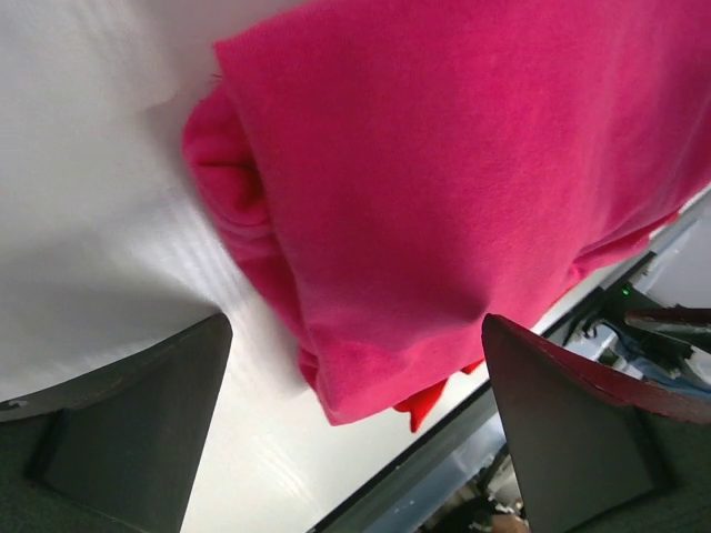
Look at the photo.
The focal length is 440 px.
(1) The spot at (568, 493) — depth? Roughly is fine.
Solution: ~0.09 metres
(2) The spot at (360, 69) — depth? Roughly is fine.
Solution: ~0.09 metres
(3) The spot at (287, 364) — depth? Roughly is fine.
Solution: ~0.19 metres
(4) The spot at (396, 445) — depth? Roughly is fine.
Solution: ~0.40 metres
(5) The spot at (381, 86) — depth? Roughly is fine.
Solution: ~0.09 metres
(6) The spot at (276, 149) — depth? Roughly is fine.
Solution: ~0.09 metres
